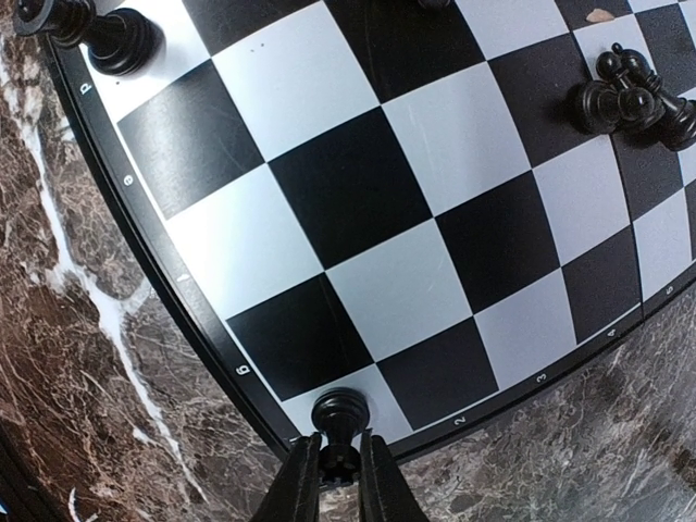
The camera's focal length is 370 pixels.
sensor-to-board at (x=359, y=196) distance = 0.092 m.
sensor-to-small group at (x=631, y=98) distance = 0.067 m.
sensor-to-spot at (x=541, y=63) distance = 0.082 m.
